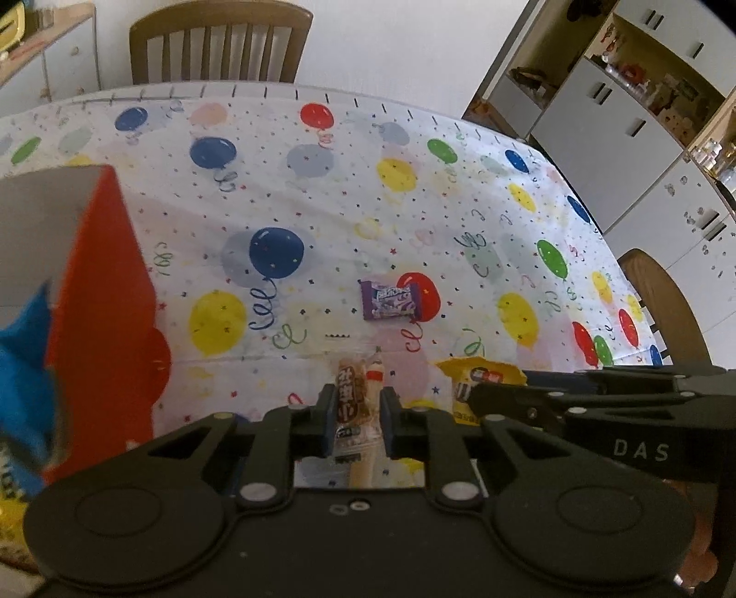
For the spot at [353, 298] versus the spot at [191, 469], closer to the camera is the spot at [191, 469].
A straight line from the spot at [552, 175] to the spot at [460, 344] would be 0.39 m long.
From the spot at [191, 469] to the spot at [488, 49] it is 1.27 m.
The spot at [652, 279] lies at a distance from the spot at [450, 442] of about 0.60 m.
